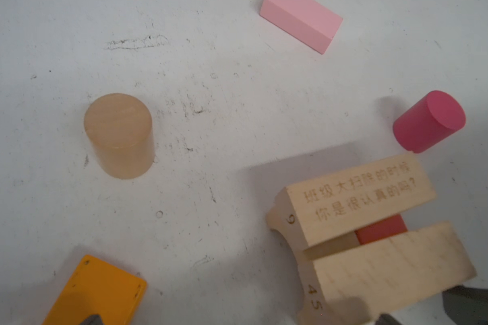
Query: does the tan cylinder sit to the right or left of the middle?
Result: left
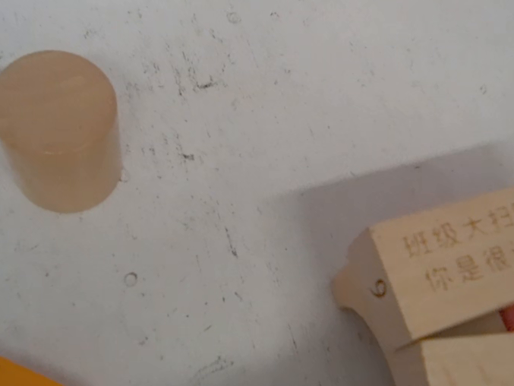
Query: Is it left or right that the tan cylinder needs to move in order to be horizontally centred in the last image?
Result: right
